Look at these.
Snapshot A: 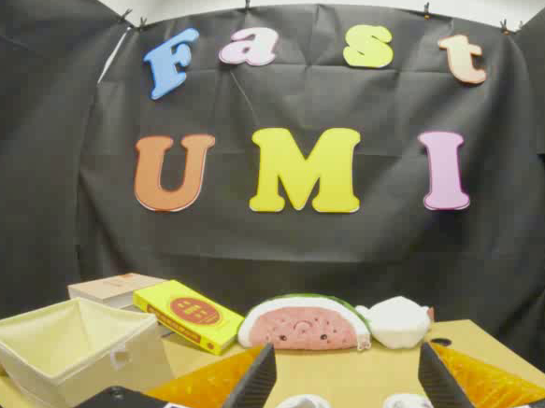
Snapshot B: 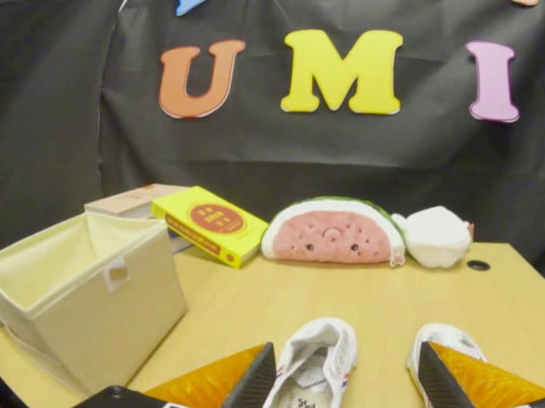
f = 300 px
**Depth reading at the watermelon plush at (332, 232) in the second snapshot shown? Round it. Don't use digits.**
Fifty-nine centimetres.

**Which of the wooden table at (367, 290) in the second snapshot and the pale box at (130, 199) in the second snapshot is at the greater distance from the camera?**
The pale box.

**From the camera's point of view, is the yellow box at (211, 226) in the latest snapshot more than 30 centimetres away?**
Yes.

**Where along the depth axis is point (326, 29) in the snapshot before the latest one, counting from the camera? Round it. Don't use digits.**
One hundred two centimetres.

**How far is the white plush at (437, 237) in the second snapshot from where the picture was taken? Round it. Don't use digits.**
Fifty-two centimetres.

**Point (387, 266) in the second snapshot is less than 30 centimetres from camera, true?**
No.

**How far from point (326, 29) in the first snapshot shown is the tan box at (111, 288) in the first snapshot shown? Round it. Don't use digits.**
One hundred twenty-seven centimetres.

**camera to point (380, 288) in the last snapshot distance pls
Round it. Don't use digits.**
Fifty centimetres.

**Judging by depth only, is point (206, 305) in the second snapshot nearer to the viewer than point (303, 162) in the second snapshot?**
Yes.

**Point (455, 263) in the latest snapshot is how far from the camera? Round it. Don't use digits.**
Fifty-six centimetres.

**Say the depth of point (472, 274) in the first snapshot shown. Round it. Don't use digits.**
Eighty-one centimetres.

